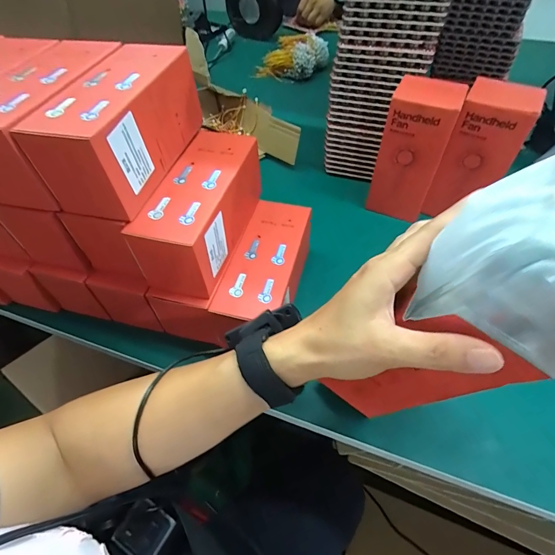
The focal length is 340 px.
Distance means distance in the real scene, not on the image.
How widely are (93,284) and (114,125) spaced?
0.191 meters

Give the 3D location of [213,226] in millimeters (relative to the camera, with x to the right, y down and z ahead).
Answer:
(-63, -51, 339)

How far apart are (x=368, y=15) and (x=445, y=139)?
7.71 inches

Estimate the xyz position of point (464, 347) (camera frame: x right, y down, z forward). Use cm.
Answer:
(9.6, 3.6, 17.7)

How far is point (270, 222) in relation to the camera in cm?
43.9

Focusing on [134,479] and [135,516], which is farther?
[135,516]

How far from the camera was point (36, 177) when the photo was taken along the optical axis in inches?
12.08

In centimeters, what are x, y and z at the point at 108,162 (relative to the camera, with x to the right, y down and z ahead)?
(-14.3, -9.7, 29.1)

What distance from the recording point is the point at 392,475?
574 millimetres

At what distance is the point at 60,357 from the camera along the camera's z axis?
2.741 feet

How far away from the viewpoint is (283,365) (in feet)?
0.783

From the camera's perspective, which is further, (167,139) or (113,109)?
(167,139)

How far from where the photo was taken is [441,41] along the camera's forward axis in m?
0.604

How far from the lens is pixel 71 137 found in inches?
10.41

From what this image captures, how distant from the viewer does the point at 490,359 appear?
0.560 ft

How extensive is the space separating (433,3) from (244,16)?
78.2cm

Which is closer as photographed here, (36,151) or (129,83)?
(36,151)

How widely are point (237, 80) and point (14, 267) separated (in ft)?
2.690

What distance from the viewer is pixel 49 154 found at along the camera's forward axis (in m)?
0.285

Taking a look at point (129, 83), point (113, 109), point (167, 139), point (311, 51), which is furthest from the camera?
point (311, 51)

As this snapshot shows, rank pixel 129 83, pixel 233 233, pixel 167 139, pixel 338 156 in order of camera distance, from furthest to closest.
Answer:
pixel 338 156 → pixel 233 233 → pixel 167 139 → pixel 129 83

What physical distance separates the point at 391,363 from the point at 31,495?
27.8 centimetres

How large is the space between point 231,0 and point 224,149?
3.062 ft
